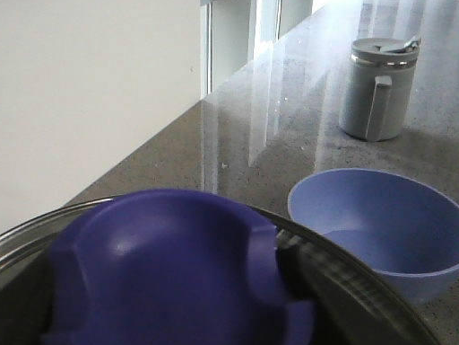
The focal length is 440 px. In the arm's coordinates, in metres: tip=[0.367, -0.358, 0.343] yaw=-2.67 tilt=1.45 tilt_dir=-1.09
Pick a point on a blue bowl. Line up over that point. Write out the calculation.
Blue bowl: at (170, 294)
Spot straight below the gripper: (173, 275)
Gap right in the image: about -0.001 m
Gap up in the image: about -0.014 m
Image right, in the arm's axes = (cos(yaw), sin(yaw)) = (cos(-2.67), sin(-2.67)) = (-0.891, -0.454)
Image up, in the arm's axes = (-sin(yaw), cos(yaw)) = (0.454, -0.891)
Move = gap right * image right + gap up * image up = -0.001 * (-0.891, -0.454) + (-0.014) * (0.454, -0.891) = (-0.005, 0.013) m
New position = tip + move = (0.367, -0.358) + (-0.005, 0.013) = (0.362, -0.345) m
Distance to move = sqrt((-0.005)^2 + 0.013^2) = 0.014 m
Lined up to begin with (within 0.02 m)? 0.014 < 0.02, so yes
